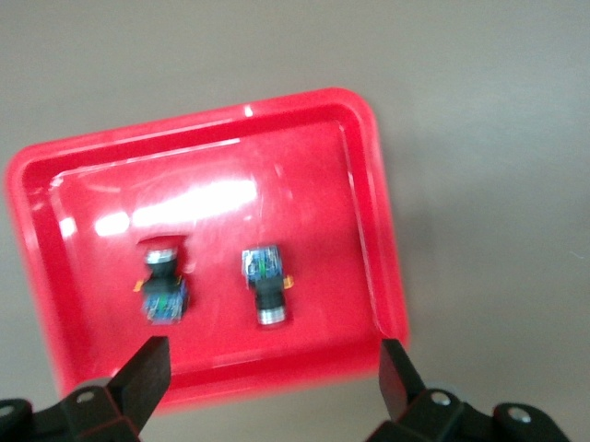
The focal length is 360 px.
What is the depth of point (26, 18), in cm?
32.8
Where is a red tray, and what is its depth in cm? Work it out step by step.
Location: (283, 170)
Edges: (33, 289), (391, 223)
Apparent size = √((391 - 33)² + (289 - 223)²) = 364 px
True size ≈ 33.3 cm
Depth = focal length · true size / apparent size = 360 · 33.3 / 364 = 32.9 cm
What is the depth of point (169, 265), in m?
0.330
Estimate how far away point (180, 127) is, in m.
0.311
